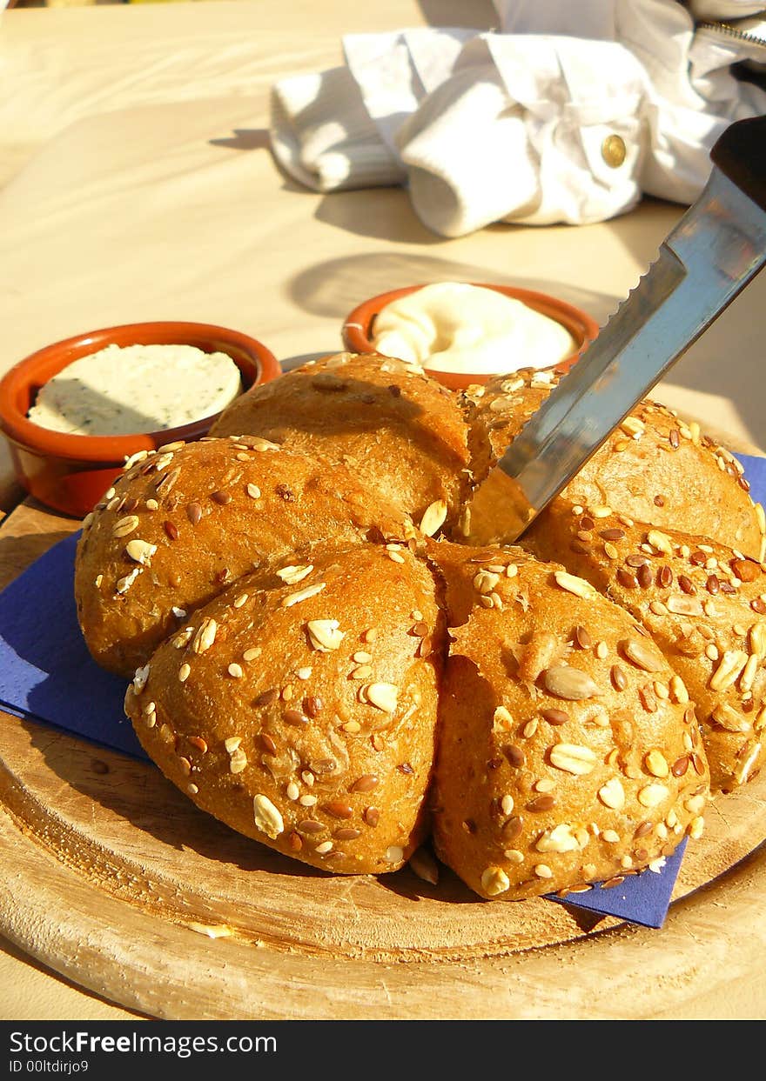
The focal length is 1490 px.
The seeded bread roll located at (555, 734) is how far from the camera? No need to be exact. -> Roughly 35 centimetres.
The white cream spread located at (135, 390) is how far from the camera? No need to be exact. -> Roughly 51 centimetres.
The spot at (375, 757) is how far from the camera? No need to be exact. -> Roughly 36 centimetres.
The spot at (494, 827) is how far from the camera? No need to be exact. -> Roughly 35 centimetres.
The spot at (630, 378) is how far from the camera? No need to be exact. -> Roughly 35 centimetres.
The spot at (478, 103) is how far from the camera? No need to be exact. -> Roughly 67 centimetres.
